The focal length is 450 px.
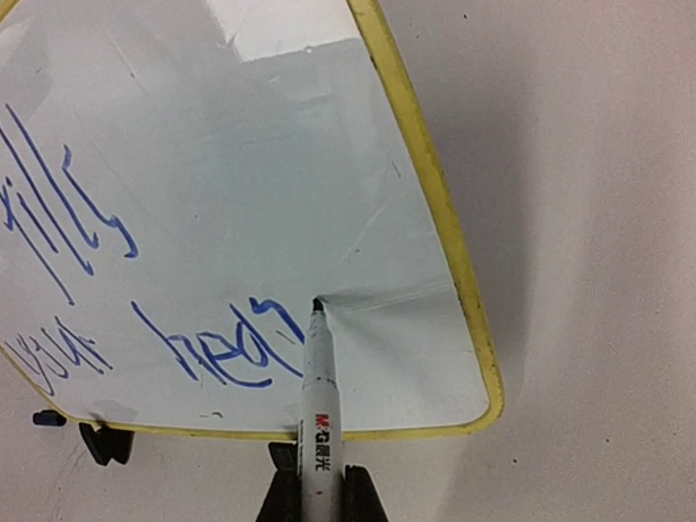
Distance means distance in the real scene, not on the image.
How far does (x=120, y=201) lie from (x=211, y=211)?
3.6cm

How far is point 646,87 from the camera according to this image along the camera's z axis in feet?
0.712

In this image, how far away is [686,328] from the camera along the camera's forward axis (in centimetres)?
16.1

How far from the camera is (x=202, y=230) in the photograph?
13.9cm

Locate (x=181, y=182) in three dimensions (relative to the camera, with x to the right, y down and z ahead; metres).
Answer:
(-0.050, -0.024, 0.130)

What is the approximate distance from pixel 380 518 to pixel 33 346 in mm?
244

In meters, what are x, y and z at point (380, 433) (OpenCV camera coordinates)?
(0.014, 0.073, 0.183)

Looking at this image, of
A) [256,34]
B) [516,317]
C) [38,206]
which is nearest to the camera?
[256,34]

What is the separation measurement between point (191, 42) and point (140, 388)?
0.177 metres

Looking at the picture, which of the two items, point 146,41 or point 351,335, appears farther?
point 351,335

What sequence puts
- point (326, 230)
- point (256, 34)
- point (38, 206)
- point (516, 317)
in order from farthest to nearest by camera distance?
1. point (516, 317)
2. point (38, 206)
3. point (326, 230)
4. point (256, 34)

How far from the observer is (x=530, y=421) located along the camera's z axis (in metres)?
0.177

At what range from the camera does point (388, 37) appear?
0.094 meters

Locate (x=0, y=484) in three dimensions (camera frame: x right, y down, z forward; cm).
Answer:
(-33.8, 22.4, 31.8)

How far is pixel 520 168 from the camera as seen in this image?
0.234 metres

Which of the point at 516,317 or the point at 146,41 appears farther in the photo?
the point at 516,317

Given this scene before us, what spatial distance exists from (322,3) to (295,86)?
0.86 inches

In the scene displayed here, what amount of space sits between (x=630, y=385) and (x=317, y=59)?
17.4cm

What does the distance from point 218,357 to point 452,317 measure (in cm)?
9.6

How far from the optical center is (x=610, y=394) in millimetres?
166

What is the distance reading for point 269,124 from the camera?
4.43 inches

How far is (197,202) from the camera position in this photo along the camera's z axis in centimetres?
13.3
